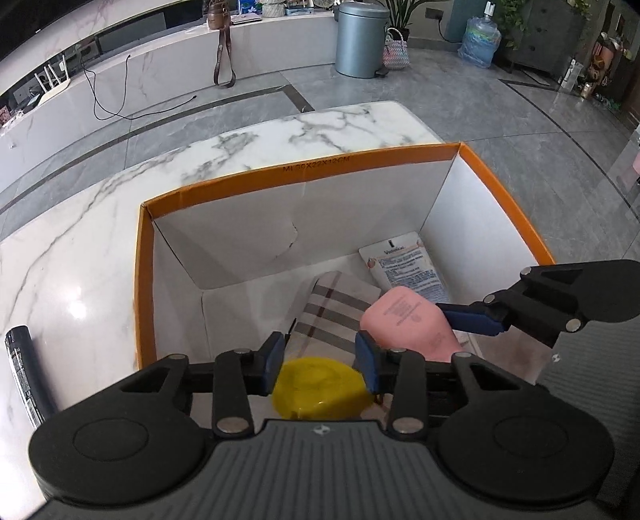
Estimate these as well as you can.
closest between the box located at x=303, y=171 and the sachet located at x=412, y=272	The box
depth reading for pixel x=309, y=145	341 mm
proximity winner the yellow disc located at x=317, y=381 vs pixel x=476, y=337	The yellow disc located at x=317, y=381
